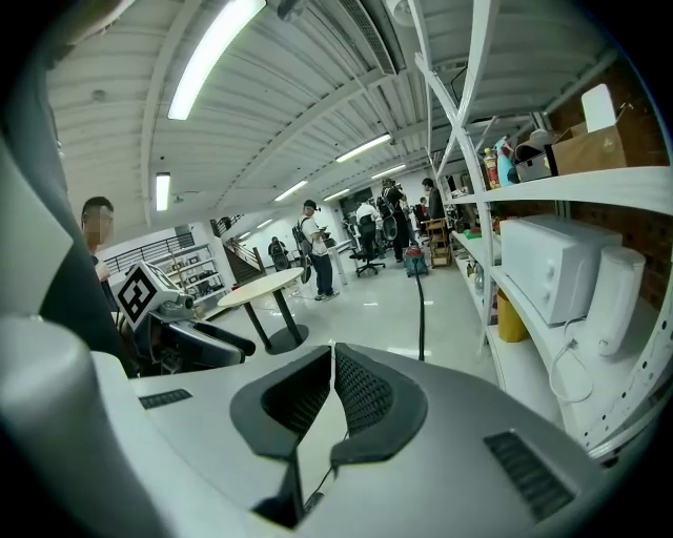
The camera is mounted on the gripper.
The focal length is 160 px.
1. Work out how far point (291, 154) is from the camera's viewpoint.
2.98m.
2. Estimate how far from the lens point (421, 329) is.
1.30m.
3. Which object has the greater depth, point (478, 311) or point (215, 144)?
Point (215, 144).
4. the depth at point (270, 180)?
3.76m.
5. Work out how far point (417, 288) is from the camera's viewpoint.
2.05m.
